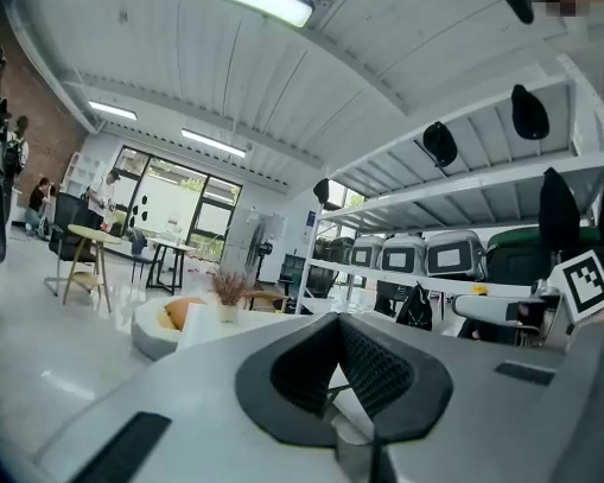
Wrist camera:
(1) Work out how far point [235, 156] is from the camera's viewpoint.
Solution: ~398.1cm
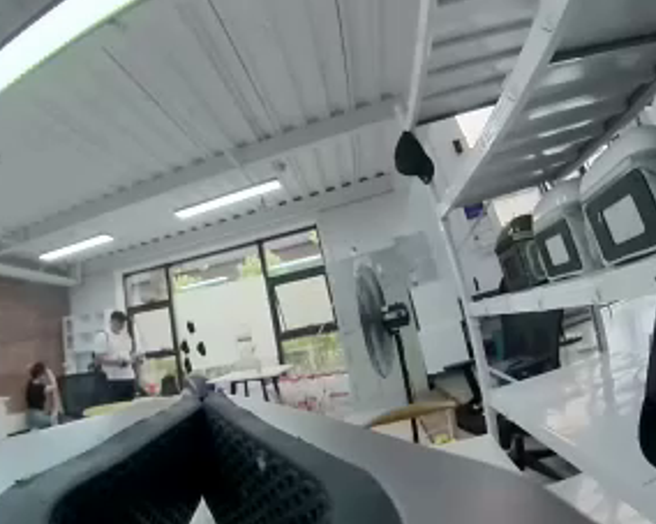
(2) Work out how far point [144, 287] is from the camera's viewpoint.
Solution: ~490.3cm
